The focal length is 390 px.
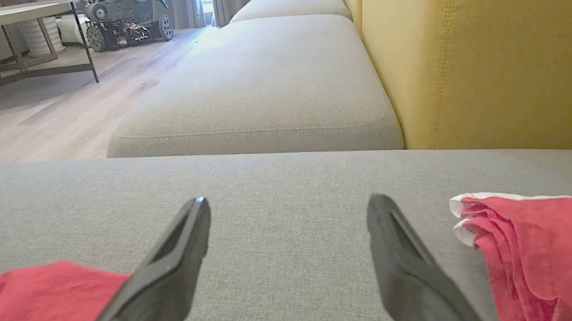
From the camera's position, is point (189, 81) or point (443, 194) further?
point (189, 81)

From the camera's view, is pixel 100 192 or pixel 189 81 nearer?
pixel 100 192

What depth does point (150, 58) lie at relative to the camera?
2.812 m

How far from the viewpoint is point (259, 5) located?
2101 millimetres

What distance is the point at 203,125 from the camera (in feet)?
2.331

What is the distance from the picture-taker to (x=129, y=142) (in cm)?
71.9

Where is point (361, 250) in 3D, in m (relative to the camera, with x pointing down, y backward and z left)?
(0.075, -0.322, -0.063)

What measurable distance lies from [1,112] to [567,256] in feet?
8.034

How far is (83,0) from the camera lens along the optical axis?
10.941ft

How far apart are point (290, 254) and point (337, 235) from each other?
0.046 m

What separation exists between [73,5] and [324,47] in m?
1.831

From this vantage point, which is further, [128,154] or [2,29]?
[2,29]

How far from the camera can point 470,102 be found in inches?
23.08

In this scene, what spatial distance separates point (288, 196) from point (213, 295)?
5.57 inches

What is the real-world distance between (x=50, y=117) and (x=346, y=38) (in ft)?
4.854

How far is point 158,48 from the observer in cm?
310.0

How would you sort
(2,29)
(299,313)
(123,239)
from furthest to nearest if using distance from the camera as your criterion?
(2,29) → (123,239) → (299,313)

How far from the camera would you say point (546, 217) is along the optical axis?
26.9cm

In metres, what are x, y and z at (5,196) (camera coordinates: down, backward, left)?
(0.045, -0.468, 0.344)

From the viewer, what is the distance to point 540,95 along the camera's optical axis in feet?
1.854

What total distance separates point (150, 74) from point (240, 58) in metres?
1.589

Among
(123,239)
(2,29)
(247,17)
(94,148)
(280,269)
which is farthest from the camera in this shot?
(2,29)

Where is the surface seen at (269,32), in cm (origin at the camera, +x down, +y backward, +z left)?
(-41.6, -129.0, 5.5)
